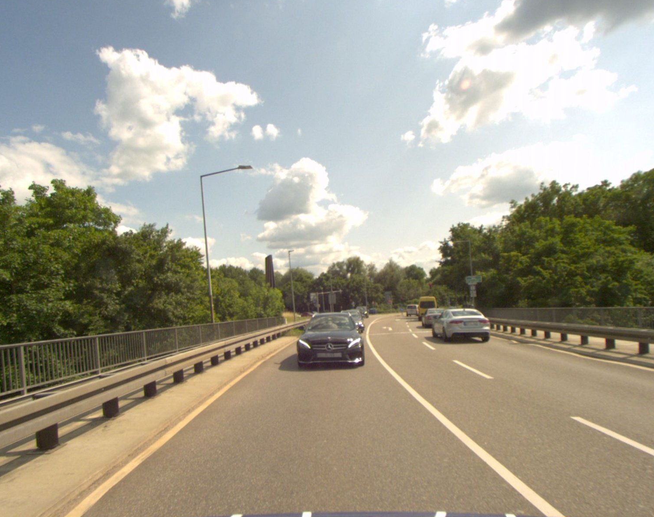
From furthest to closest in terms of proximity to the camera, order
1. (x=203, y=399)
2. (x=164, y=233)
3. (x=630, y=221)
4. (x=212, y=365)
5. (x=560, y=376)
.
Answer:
(x=630, y=221), (x=164, y=233), (x=212, y=365), (x=560, y=376), (x=203, y=399)

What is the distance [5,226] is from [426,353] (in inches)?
674

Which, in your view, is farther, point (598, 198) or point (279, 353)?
point (598, 198)

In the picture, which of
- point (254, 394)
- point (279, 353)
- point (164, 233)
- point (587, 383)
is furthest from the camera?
point (164, 233)

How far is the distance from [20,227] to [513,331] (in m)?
22.3

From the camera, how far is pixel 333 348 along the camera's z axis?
1105 cm

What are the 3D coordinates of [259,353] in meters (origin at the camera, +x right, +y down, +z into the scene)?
(-2.56, 3.56, 14.32)

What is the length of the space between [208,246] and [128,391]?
15253 millimetres

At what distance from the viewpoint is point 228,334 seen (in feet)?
67.3

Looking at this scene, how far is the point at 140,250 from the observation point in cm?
1980

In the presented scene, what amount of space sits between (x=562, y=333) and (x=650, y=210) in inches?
1788

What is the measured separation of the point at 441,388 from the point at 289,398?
312cm

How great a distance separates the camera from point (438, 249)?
6167 cm

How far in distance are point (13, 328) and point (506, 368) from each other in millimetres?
16562

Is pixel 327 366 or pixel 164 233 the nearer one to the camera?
pixel 327 366

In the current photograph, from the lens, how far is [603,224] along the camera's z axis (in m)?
41.1

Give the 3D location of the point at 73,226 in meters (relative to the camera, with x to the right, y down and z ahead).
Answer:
(-13.29, -1.63, 20.48)

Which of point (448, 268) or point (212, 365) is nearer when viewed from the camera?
point (212, 365)

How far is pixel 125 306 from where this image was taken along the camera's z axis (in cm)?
1779

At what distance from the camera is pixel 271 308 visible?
30671mm

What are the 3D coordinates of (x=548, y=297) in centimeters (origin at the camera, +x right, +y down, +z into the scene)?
(1718, 320, 3177)

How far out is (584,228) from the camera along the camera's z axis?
136 ft

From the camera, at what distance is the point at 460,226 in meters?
59.9
